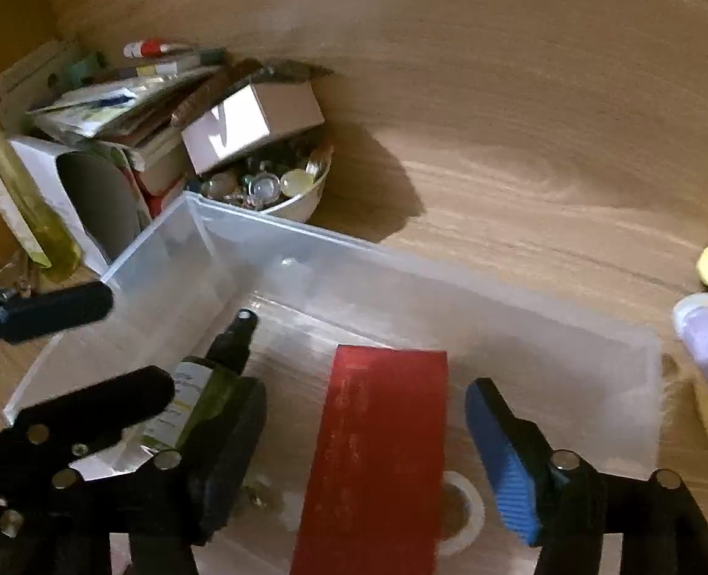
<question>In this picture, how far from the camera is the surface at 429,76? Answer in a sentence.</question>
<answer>I'd estimate 207 mm.</answer>
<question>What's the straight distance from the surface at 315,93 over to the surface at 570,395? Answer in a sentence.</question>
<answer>It's about 256 mm.</answer>
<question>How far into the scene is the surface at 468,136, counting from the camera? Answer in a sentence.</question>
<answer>It's 226 mm away.</answer>
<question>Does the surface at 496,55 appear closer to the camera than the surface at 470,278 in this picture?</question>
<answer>No.</answer>
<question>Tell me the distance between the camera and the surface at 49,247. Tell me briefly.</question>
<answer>Looks like 257 mm.</answer>
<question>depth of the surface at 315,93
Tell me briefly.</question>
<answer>Estimated at 247 mm.</answer>
